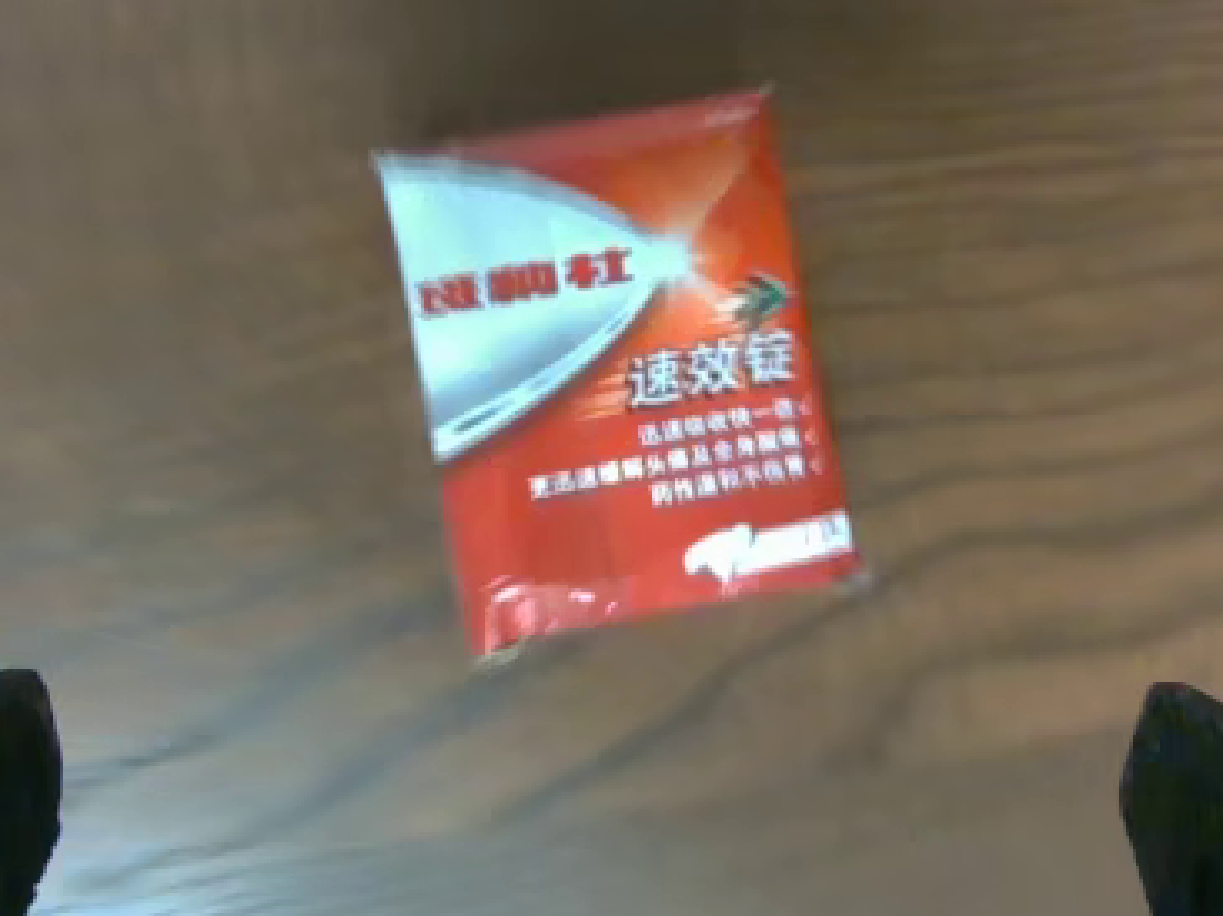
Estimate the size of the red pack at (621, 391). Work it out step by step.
Actual span ≈ 8.4 cm
Opposite edges: (569, 124), (664, 610)
Span in the image = sqrt((664 - 569)^2 + (610 - 124)^2) = 495 px
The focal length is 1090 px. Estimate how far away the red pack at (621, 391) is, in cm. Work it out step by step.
Depth = focal length * actual span / span in the image = 1090 * 8.4 / 495 = 18.5 cm
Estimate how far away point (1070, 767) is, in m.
0.227
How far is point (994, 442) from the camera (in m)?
0.228
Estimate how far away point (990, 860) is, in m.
0.224
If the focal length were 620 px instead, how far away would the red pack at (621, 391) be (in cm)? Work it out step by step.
Depth = focal length * actual span / span in the image = 620 * 8.4 / 495 = 10.5 cm
